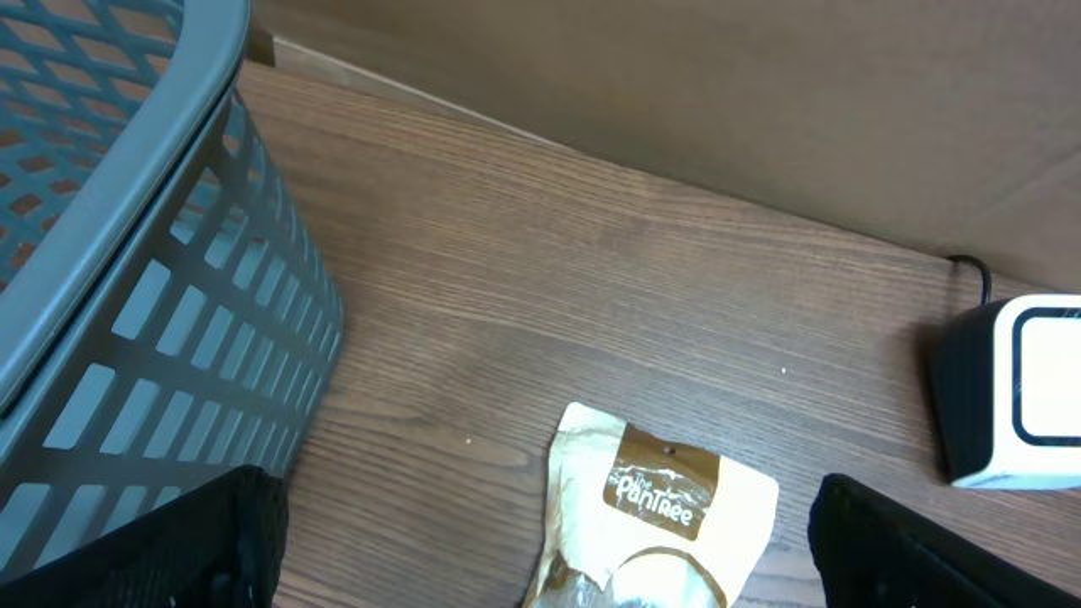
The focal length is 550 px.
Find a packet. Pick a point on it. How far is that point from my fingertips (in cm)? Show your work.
Where the fingertips would meet: pixel (536, 499), depth ~ 9.5 cm
Packet: pixel (659, 512), depth ~ 35.9 cm
Ahead = object depth - fingertip depth = 35.9 - 9.5 = 26.4 cm
Right of the fingertips ~ 7.8 cm
Down from the fingertips ~ 10.2 cm
Straight-line distance = sqrt(ahead**2 + right**2 + down**2) = sqrt(26.4**2 + 7.8**2 + 10.2**2) = 29.4 cm
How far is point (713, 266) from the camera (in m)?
0.445
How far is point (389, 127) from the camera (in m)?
0.487
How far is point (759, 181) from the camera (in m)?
0.452
